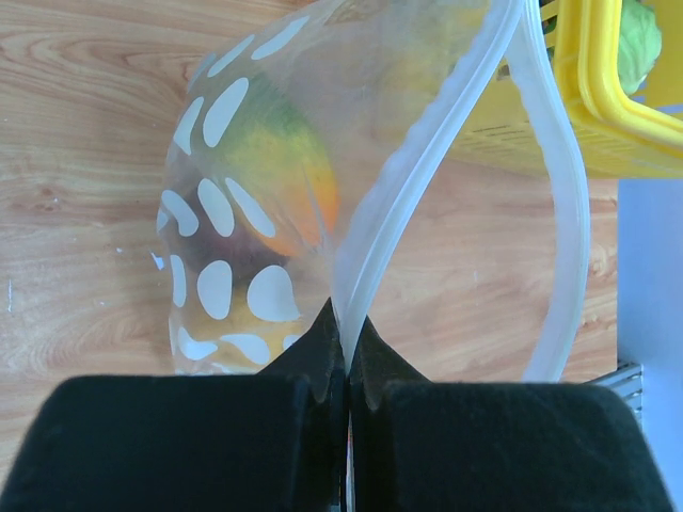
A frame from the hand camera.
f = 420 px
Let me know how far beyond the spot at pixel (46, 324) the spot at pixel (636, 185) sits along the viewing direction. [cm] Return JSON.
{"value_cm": 36.1}
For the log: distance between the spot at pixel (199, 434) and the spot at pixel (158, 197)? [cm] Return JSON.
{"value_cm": 31.4}
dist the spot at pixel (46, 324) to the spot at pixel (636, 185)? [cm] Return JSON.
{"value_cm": 76.8}
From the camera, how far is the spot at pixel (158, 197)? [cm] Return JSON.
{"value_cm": 31.1}
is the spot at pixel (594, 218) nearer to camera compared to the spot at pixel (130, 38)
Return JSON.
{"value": false}
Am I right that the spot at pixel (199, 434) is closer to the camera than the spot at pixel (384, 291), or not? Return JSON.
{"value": true}
